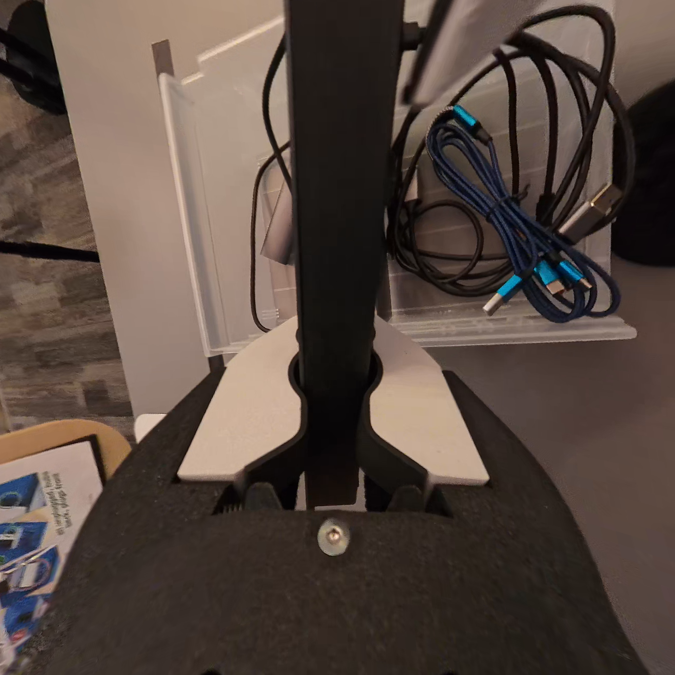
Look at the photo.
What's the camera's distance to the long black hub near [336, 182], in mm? 59 millimetres
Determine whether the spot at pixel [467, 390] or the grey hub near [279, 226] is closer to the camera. the spot at pixel [467, 390]
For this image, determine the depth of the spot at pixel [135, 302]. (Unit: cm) 38.6 centimetres
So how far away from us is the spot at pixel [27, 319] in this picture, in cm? 162.4 centimetres
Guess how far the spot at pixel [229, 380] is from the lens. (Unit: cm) 8.7 centimetres
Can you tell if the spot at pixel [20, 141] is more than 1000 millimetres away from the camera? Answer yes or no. yes
